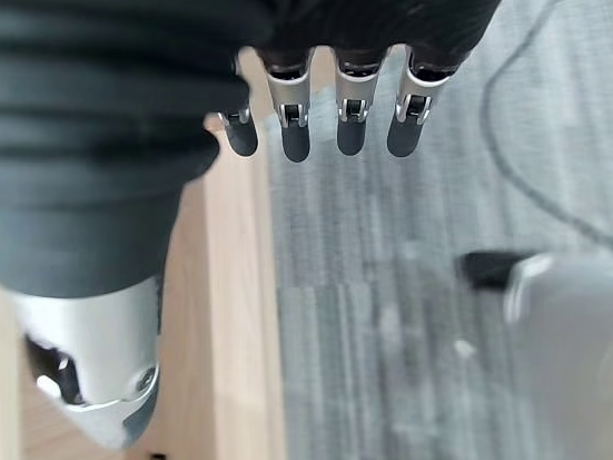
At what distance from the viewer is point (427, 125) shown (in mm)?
644

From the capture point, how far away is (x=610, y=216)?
0.546m

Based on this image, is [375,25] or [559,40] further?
[559,40]

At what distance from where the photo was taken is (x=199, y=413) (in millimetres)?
663

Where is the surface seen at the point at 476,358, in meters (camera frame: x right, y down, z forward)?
(0.269, 0.204, 0.584)

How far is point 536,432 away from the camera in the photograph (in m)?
0.547

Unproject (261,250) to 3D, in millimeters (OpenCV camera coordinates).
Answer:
(-88, 39, 684)

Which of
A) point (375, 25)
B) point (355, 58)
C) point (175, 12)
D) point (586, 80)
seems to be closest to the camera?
point (175, 12)

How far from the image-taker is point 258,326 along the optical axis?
0.648 metres

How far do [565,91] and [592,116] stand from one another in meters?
0.054

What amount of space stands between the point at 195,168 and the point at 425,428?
67.1 centimetres

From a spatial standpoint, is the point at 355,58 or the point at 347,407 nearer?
the point at 355,58

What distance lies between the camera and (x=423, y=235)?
629 millimetres

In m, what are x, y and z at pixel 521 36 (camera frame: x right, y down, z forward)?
(0.351, -0.319, 0.610)

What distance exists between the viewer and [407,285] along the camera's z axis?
0.631 meters

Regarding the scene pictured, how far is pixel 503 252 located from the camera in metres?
0.588

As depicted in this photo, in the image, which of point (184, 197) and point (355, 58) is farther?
point (184, 197)

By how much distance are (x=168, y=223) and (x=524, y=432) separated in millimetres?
675

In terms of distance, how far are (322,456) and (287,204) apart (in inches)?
18.88

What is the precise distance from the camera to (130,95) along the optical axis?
4.3cm

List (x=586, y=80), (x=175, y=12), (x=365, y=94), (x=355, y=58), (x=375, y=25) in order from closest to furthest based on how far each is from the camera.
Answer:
(x=175, y=12)
(x=375, y=25)
(x=355, y=58)
(x=365, y=94)
(x=586, y=80)

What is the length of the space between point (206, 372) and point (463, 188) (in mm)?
573

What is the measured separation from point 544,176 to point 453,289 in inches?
8.73
